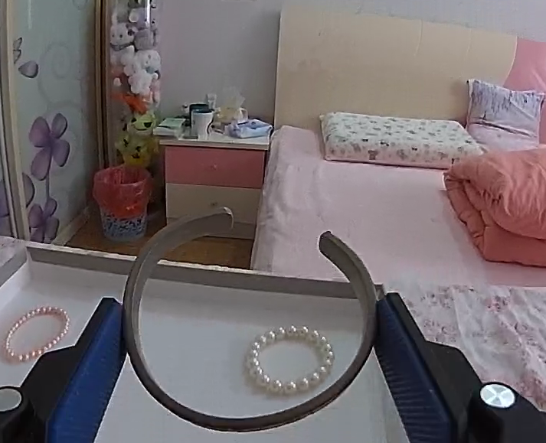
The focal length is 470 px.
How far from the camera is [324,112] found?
84.79 inches

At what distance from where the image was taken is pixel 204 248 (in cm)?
203.4

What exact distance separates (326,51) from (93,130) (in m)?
1.19

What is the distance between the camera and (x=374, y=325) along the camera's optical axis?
0.382ft

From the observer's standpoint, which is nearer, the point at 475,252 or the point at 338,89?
the point at 475,252

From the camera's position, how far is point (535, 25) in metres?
2.00

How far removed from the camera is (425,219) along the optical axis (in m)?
1.37

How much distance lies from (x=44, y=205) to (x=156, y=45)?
88.2 centimetres

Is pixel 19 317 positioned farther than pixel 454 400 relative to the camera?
Yes

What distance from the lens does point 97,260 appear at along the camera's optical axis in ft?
1.31

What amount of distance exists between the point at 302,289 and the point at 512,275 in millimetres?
905

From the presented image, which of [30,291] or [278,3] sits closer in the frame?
[30,291]

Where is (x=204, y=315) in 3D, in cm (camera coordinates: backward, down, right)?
(-38.6, 7.9, -5.7)

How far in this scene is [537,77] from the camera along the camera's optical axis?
79.46 inches

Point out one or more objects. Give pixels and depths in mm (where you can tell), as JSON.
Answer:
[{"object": "pink bed", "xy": [406, 223], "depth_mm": 1341}, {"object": "pink pearl bracelet", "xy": [37, 334]}, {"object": "grey open cuff bangle", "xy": [244, 421]}, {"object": "white pearl bracelet", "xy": [289, 361]}]

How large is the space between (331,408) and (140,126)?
196.7 cm

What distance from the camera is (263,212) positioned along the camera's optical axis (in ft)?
4.81

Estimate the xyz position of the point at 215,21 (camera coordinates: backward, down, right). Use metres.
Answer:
(-2.090, -0.948, -0.268)
